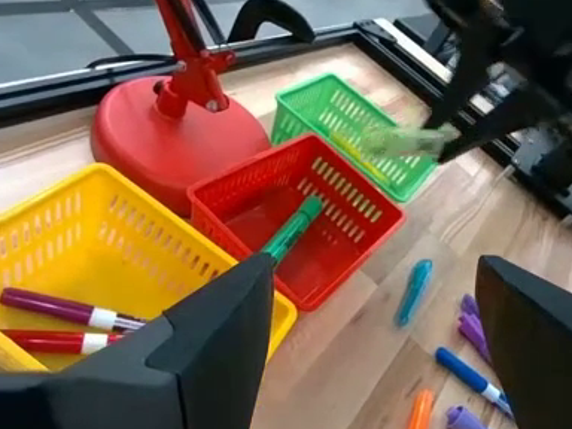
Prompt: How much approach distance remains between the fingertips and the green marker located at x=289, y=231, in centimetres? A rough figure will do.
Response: About 26 centimetres along the axis.

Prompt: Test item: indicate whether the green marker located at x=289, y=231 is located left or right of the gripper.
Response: The answer is left.

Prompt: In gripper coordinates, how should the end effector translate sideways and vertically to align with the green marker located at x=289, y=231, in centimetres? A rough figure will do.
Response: The gripper should go 5 centimetres left and 10 centimetres down.

